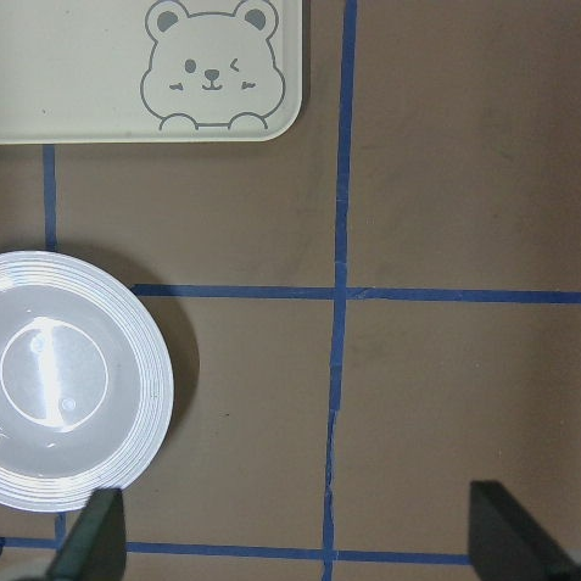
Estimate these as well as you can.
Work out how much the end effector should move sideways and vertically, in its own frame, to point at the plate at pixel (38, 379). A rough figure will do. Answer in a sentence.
To line the gripper up with the plate at pixel (38, 379) in its own frame, it should move 20 centimetres left and 6 centimetres down.
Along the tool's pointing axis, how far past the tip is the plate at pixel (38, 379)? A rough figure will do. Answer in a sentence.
The forward offset of the plate from the gripper's fingertips along the gripper's pointing direction is 33 centimetres.
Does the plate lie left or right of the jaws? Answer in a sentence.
Measured against the claw, the plate lies left.
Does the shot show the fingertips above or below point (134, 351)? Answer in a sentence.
The fingertips appear below point (134, 351) in the shot.
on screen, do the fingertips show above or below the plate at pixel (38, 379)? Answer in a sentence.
The fingertips appear below the plate at pixel (38, 379) in the frame.
